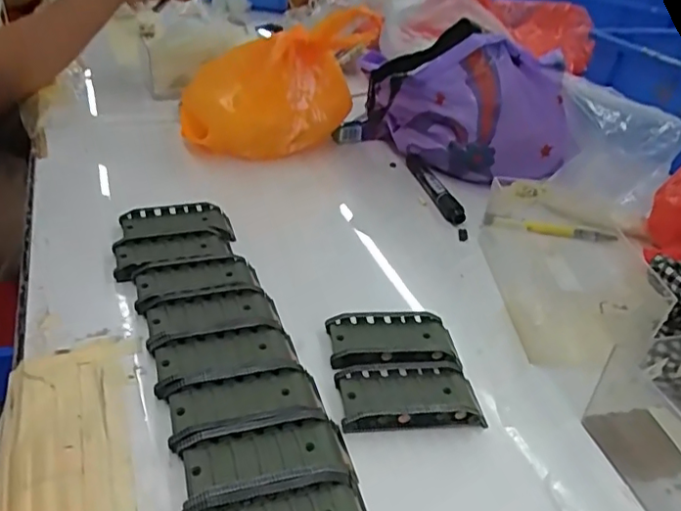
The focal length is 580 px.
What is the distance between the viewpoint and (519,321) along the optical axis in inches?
18.42

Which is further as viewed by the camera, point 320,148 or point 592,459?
point 320,148

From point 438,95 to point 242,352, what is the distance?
15.41 inches

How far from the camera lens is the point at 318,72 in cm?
65.2

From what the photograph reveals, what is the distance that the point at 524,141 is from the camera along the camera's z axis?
0.648m

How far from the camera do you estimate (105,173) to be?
0.883m

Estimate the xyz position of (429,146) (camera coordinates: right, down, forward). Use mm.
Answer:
(105, -129, 683)

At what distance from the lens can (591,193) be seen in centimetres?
61.1

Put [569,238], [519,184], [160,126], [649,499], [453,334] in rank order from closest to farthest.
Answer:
[649,499] → [453,334] → [519,184] → [569,238] → [160,126]

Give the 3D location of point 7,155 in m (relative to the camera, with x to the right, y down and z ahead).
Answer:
(-0.520, -0.157, 0.899)

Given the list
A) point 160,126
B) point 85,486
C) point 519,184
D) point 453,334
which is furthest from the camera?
point 160,126

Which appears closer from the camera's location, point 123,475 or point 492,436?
point 123,475

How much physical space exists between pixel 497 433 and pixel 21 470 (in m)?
0.288

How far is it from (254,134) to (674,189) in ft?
1.437

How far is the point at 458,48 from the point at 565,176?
0.596ft

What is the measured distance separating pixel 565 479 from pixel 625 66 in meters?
0.657

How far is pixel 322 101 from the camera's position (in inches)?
26.42

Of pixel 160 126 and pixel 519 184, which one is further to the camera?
pixel 160 126

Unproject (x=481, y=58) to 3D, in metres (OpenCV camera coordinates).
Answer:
(0.150, -0.209, 0.612)

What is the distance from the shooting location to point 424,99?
0.651 metres

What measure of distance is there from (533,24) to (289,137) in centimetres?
53.9

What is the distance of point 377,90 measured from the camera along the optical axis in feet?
2.254

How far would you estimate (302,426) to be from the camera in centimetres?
35.2
